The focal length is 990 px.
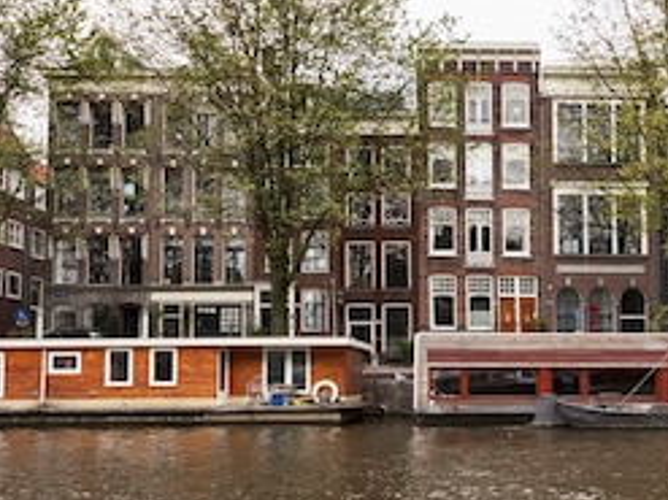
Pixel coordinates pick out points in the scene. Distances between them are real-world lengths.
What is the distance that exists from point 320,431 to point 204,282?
2451 centimetres

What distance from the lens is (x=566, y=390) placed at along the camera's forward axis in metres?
33.4

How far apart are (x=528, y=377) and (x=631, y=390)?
3.59m

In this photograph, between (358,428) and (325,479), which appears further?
(358,428)

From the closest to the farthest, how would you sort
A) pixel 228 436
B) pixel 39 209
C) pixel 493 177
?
pixel 228 436, pixel 493 177, pixel 39 209

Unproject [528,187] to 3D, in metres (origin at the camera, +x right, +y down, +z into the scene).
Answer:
(10.20, -3.26, 51.37)

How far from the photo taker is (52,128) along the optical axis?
5435 centimetres

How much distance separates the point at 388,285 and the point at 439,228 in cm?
427

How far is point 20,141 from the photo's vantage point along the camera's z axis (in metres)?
40.5

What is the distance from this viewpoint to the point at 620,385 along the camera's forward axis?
32888 mm

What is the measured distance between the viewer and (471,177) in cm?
5205

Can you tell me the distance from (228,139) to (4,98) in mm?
10234

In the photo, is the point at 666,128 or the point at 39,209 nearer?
the point at 666,128

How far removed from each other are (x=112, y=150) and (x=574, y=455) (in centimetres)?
3940

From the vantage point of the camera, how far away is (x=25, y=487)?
1542 centimetres

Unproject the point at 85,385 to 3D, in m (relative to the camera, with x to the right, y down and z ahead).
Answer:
(-8.76, 4.93, 37.23)

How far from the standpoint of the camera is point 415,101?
4036 centimetres

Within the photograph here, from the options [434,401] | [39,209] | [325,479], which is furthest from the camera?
[39,209]

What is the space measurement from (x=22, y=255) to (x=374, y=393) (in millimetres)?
30691

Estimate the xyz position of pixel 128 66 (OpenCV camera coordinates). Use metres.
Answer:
(-7.50, -6.81, 39.74)

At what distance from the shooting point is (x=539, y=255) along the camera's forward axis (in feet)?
165

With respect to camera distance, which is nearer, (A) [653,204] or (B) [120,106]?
(A) [653,204]

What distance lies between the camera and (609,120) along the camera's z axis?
124 feet
